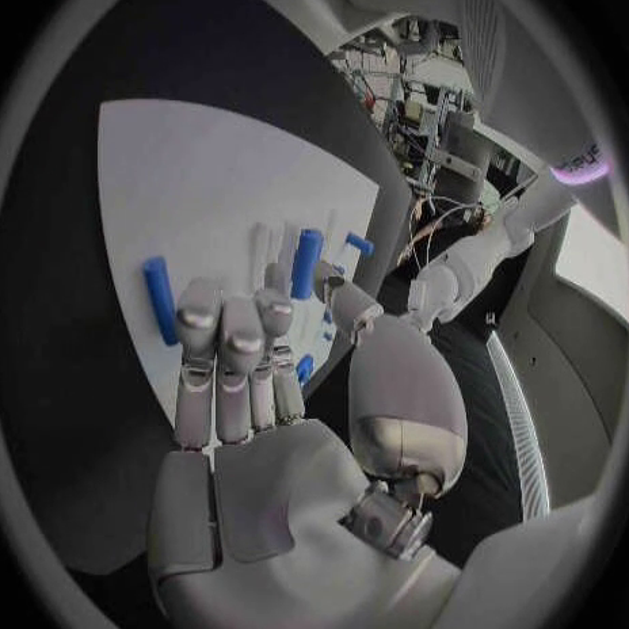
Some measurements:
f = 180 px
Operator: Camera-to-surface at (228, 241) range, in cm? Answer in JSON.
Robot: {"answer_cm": 12.6}
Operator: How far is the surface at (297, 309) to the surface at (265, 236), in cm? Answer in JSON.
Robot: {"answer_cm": 11.6}
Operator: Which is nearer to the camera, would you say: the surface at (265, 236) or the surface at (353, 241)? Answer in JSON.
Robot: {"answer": "surface at (265, 236)"}
